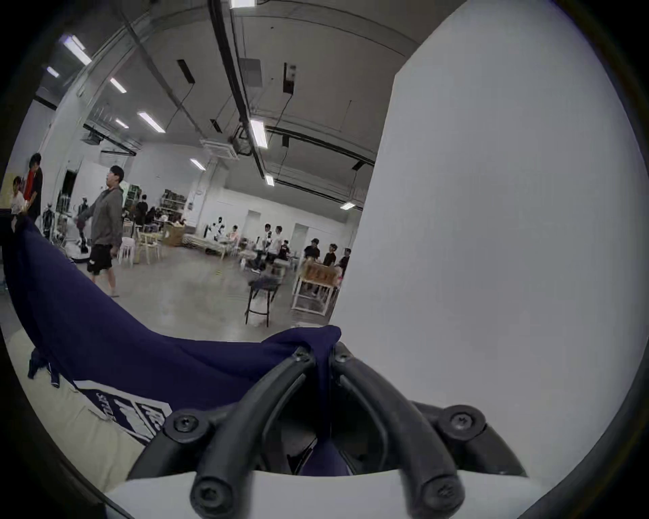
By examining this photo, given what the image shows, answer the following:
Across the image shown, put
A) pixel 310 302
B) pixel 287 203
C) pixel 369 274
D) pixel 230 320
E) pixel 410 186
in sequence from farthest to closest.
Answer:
1. pixel 287 203
2. pixel 310 302
3. pixel 230 320
4. pixel 369 274
5. pixel 410 186

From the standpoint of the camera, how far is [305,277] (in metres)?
4.034

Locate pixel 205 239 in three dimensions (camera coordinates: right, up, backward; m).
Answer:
(-4.316, 0.764, -6.068)

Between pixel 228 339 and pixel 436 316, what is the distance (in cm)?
244.0

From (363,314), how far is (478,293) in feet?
1.617

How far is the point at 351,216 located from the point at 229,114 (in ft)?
19.041

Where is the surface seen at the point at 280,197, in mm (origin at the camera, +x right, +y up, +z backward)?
(-1606, 2301, -6702)

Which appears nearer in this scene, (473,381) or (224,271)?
(473,381)

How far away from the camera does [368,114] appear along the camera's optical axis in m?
4.067

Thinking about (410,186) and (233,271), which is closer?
(410,186)

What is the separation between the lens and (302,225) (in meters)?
6.788

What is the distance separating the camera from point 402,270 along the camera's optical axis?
1.880 feet

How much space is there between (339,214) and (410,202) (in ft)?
21.962

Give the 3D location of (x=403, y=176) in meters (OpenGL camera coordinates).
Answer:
(0.331, 0.354, -0.719)

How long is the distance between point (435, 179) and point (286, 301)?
4.192 m

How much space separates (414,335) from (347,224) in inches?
271.76

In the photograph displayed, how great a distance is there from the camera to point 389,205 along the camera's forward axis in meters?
0.790

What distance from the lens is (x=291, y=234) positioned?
6.688 m

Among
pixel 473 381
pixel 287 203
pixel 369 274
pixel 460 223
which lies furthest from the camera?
pixel 287 203

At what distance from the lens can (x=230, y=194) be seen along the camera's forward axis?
6313 mm

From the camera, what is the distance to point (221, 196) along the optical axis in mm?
6233

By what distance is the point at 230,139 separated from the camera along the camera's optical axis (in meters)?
3.989

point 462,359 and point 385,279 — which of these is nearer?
point 462,359
